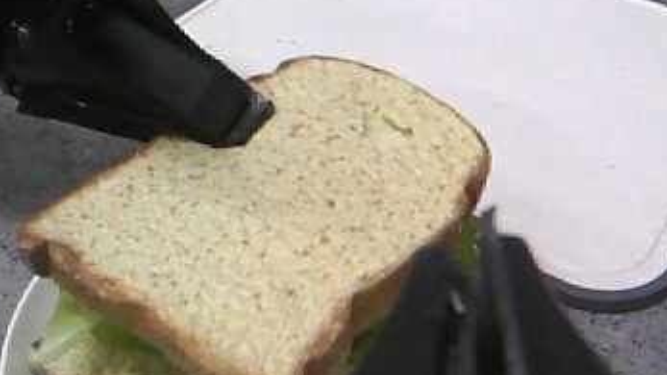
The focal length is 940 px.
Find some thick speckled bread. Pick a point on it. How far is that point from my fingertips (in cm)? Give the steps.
Where the fingertips would meet: at (479, 316), depth ≈ 11.7 cm
Thick speckled bread: at (250, 256), depth ≈ 30.8 cm
Forward = object depth - fingertip depth = 30.8 - 11.7 = 19.1 cm
Right of the fingertips ≈ -7.0 cm
Down from the fingertips ≈ 3.3 cm
Distance = sqrt(forward^2 + right^2 + down^2) = sqrt(19.1^2 + (-7.0)^2 + 3.3^2) = 20.6 cm
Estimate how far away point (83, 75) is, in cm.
32.7
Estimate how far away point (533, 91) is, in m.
0.509
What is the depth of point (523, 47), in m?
0.541
